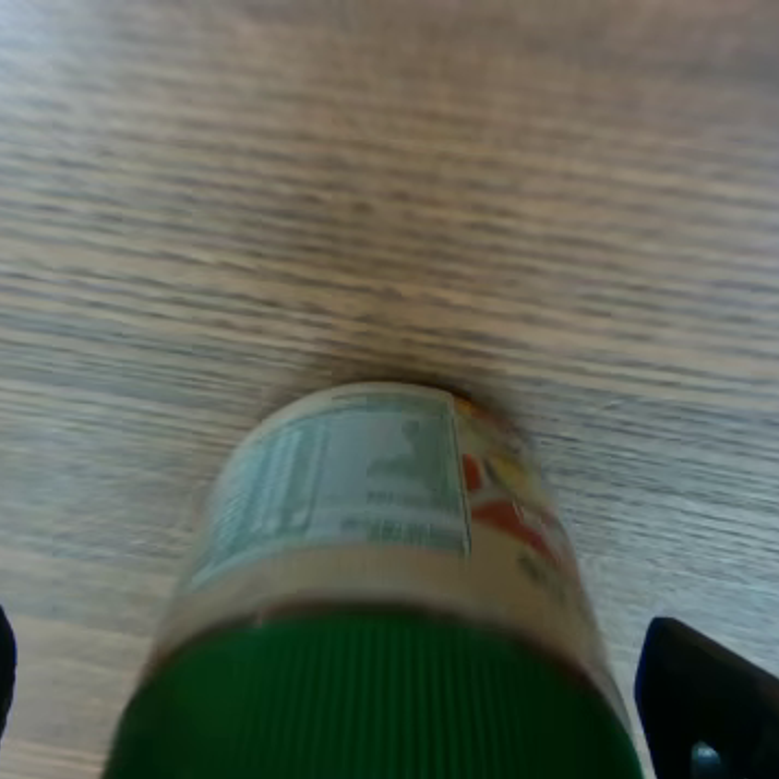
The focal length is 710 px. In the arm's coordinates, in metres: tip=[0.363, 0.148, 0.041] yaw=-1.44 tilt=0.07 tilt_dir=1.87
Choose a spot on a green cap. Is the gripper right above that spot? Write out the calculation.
Green cap: at (348, 697)
Going straight down, the gripper lands at: (344, 455)
Offset right in the image: about 0.004 m
Offset up in the image: about 0.018 m (measured parallel to the ground, though from here the point appears below the landing spot)
Image right, in the arm's axes = (cos(yaw), sin(yaw)) = (cos(-1.44), sin(-1.44)) = (0.130, -0.991)
Image up, in the arm's axes = (-sin(yaw), cos(yaw)) = (0.991, 0.130)
Move = offset right * image right + offset up * image up = 0.004 * (0.130, -0.991) + 0.018 * (0.991, 0.130) = (0.018, -0.002) m
New position = tip + move = (0.363, 0.148) + (0.018, -0.002) = (0.381, 0.146) m
Distance to move = sqrt(0.018^2 + (-0.002)^2) = 0.018 m
Lined up (within 0.02 m)? 0.018 < 0.02, so yes
